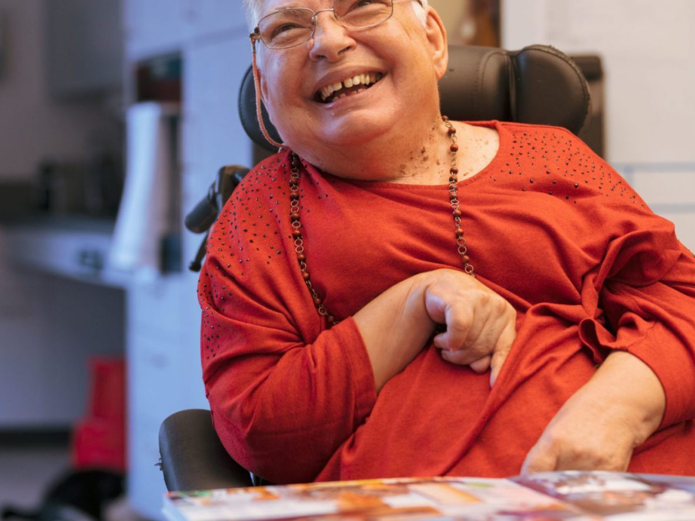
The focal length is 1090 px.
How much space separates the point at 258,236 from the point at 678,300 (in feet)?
1.48

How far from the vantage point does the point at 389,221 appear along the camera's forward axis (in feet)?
3.87

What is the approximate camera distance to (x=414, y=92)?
1.22 metres

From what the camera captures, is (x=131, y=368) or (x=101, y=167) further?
(x=101, y=167)

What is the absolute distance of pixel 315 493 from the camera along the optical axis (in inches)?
30.5

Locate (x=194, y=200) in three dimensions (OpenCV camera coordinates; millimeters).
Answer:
(-447, -176, 3213)

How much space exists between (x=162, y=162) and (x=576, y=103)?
205 cm

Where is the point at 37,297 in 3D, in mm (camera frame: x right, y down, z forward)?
(-1350, 162, 4808)

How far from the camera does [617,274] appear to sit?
1212mm

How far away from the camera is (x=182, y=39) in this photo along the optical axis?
328cm

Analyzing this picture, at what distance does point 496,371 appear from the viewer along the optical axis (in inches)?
42.9

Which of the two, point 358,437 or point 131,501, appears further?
point 131,501

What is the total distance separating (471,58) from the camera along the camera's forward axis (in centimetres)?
152

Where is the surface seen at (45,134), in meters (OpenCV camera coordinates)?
(-1.43, -0.60, 5.20)

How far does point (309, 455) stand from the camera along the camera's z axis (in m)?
1.09

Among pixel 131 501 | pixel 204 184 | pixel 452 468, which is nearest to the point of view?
pixel 452 468

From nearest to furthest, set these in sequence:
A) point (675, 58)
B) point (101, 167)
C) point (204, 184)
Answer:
point (675, 58) → point (204, 184) → point (101, 167)

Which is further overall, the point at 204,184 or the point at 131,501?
the point at 131,501

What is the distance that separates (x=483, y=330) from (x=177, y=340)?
2337mm

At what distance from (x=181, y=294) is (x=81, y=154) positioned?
85.3 inches

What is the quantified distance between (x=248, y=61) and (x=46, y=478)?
2.14 metres

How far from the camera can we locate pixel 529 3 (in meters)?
2.24

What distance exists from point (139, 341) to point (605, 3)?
202cm
